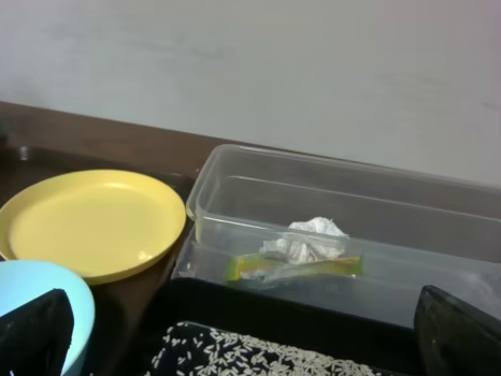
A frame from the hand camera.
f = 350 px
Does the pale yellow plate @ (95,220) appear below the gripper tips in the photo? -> no
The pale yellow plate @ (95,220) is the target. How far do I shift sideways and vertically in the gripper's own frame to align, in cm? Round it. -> 16 to the left; 11 down
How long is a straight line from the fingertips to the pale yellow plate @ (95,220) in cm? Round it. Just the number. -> 32
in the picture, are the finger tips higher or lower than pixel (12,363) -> higher
